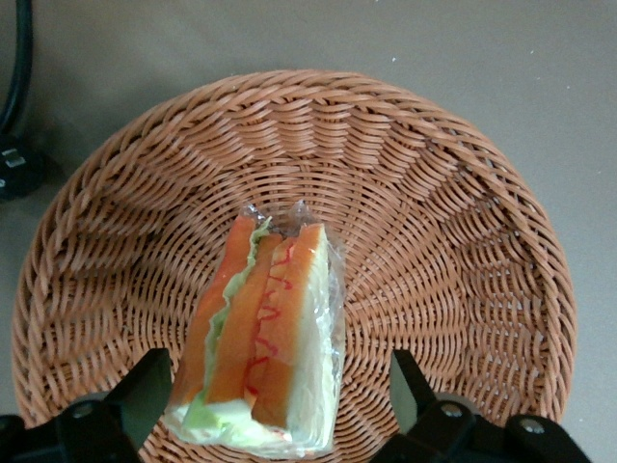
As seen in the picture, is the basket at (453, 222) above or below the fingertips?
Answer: The basket at (453, 222) appears above the fingertips in the picture.
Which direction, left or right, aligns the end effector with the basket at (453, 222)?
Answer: Right!
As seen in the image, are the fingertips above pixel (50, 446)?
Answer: Yes.
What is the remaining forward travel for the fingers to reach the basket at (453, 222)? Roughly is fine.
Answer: Looks like 0.07 m.
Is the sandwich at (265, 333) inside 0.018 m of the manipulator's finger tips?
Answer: no
